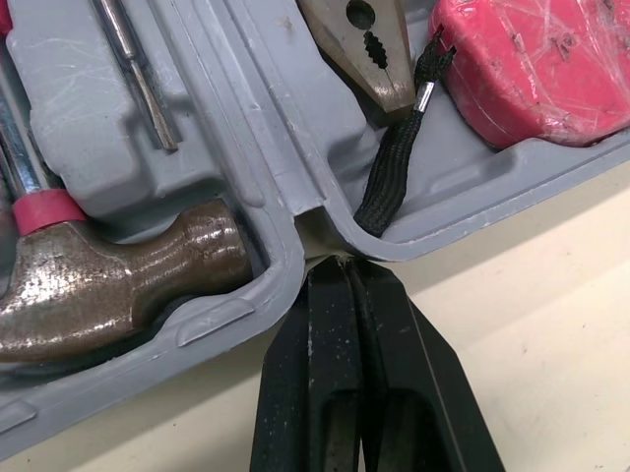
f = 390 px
Operator: What's the camera depth reading for the spot at (441, 317)?
a. 19 millimeters
b. 34 millimeters
c. 60 millimeters
d. 107 millimeters
Robot: d. 107 millimeters
Operator: Check which of the spot at (234, 259) and the spot at (505, 301) is farther from the camera.
a. the spot at (234, 259)
b. the spot at (505, 301)
Robot: b. the spot at (505, 301)
Operator: If you measured from the camera, would the spot at (508, 409) or the spot at (60, 343) be closer?
a. the spot at (508, 409)
b. the spot at (60, 343)
Robot: b. the spot at (60, 343)
Operator: From the spot at (268, 201), how far is the spot at (234, 259)? (Unit: millimeters)
Robot: 15 millimeters
